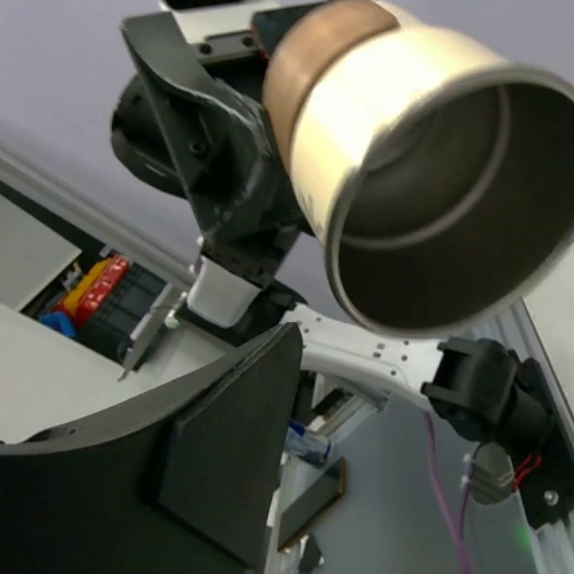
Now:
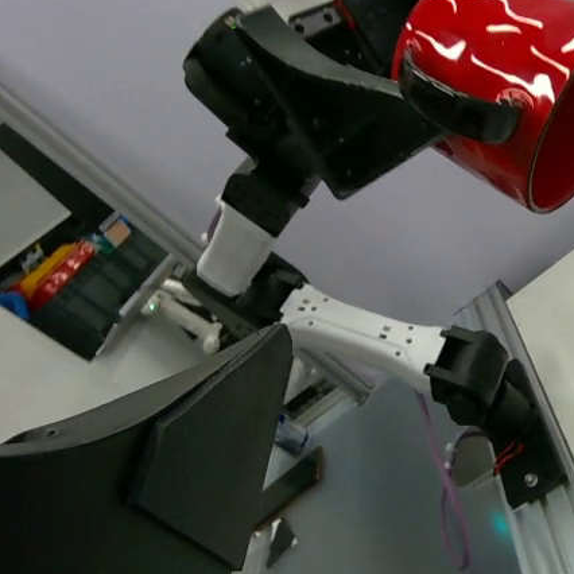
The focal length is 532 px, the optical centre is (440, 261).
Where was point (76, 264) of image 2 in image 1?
[111, 280]
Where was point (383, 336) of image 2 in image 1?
[377, 354]
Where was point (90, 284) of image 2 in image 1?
[129, 297]
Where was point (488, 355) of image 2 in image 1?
[489, 368]
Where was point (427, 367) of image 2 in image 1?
[424, 386]
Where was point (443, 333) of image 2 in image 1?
[441, 346]
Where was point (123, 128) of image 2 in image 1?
[94, 155]
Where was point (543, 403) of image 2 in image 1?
[562, 407]
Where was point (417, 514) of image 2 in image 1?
[438, 532]
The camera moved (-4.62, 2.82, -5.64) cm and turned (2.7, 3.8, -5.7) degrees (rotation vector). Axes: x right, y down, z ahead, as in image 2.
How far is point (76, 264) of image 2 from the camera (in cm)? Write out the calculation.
Same point in image 1: (111, 280)
Lens distortion: too large to triangulate
Estimated depth ≈ 305.5 cm
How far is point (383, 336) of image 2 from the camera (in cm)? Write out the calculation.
Same point in image 1: (377, 354)
Lens distortion: small
Without the rotation = (377, 354) rotated by (-2.7, -3.8, 5.7) degrees = (330, 373)
Shift in x = 330 − 383 = -53 px
Pixels from centre = 330 − 440 = -110 px
Depth = (focal length × move right − pixels from centre × move ahead) / shift = (532 × (-4.62) − (-110) × (-5.64)) / (-53) = (-2457.84 − 620.4) / (-53) = -3078.24 / (-53) = 58.1 cm
